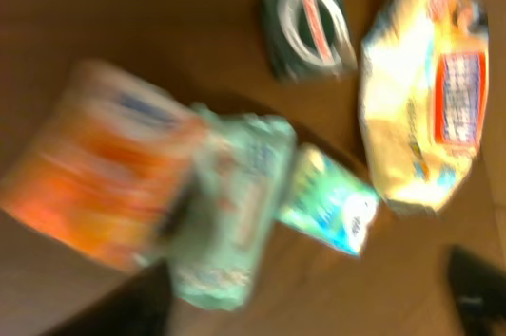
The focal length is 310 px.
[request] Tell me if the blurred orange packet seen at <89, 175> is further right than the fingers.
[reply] No
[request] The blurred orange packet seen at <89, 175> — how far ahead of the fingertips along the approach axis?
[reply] 2.1 in
